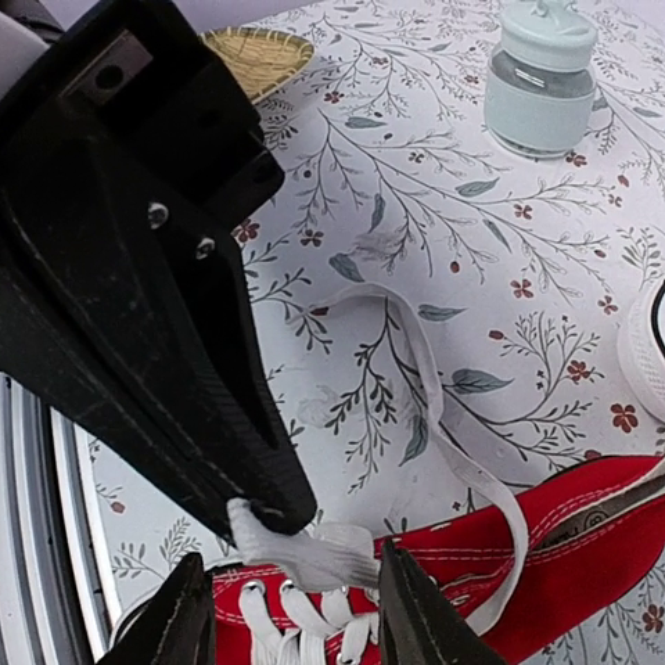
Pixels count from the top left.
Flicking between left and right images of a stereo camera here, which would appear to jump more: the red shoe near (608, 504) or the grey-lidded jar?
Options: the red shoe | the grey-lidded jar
the red shoe
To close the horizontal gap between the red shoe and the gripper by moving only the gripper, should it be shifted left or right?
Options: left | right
right
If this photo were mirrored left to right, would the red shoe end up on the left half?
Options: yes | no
yes
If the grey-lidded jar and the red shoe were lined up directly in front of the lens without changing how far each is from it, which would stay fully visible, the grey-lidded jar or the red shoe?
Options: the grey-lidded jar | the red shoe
the red shoe
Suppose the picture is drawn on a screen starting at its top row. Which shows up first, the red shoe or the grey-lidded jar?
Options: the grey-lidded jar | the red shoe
the grey-lidded jar
